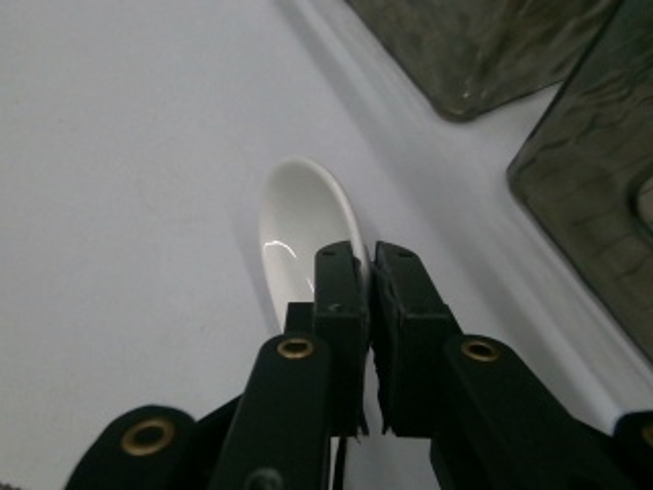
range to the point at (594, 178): 5 in
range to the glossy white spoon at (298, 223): 5 in
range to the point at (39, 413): 5 in
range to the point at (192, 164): 6 in
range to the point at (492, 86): 6 in
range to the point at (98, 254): 6 in
